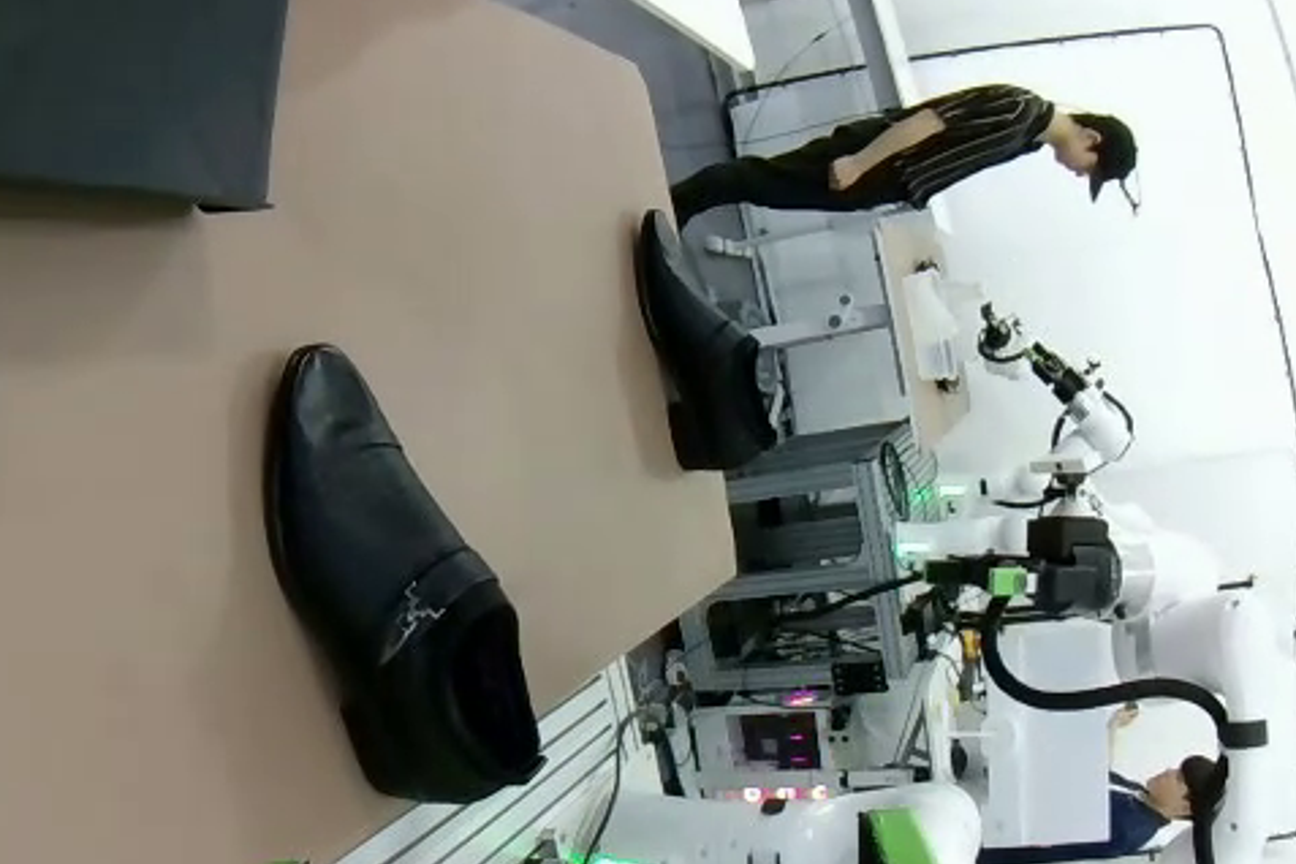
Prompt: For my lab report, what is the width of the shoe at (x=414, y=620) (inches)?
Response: About 3.9 in

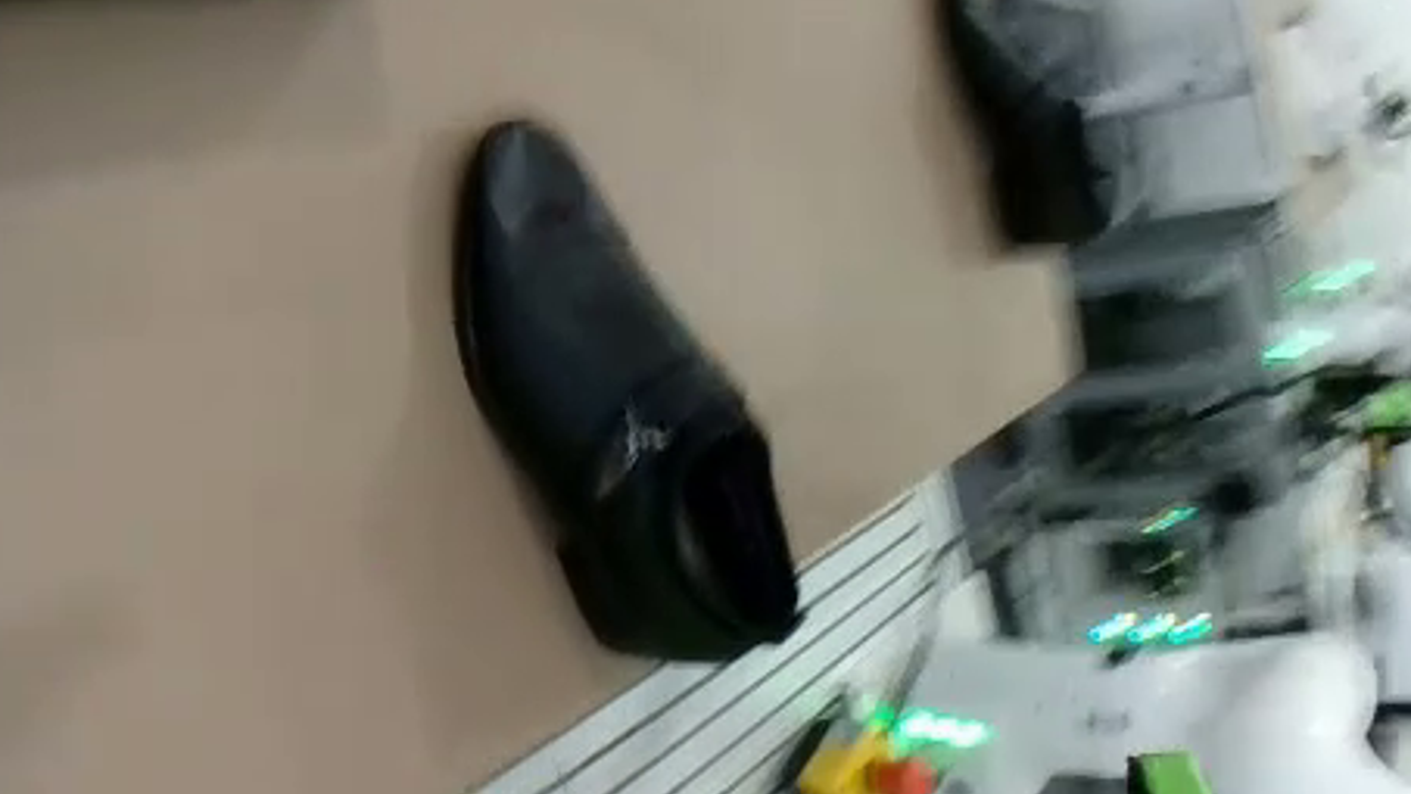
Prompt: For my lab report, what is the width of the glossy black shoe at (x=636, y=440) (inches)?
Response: About 3.9 in

